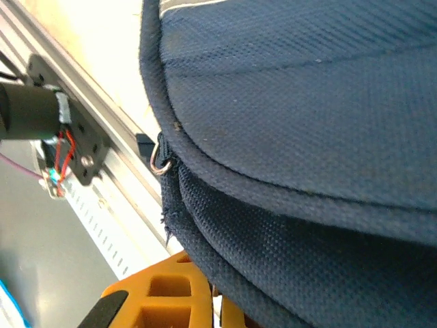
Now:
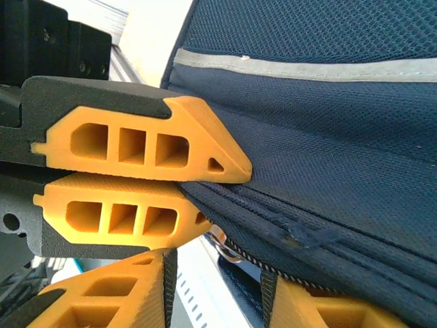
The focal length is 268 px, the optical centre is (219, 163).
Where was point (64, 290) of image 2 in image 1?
on the gripper
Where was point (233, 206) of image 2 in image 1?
moved
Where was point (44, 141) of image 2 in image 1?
out of view
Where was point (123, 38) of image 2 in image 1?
out of view
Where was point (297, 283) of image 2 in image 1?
on the gripper
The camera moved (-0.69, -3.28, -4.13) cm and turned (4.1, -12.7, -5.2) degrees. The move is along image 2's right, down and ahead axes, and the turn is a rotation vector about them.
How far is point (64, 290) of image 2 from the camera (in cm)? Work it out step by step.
Match in image 1: it moves with the camera, so can't triangulate
Estimated depth: about 6.3 cm
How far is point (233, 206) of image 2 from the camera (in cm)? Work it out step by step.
Match in image 1: it moved, so can't triangulate
Estimated depth: about 7.9 cm
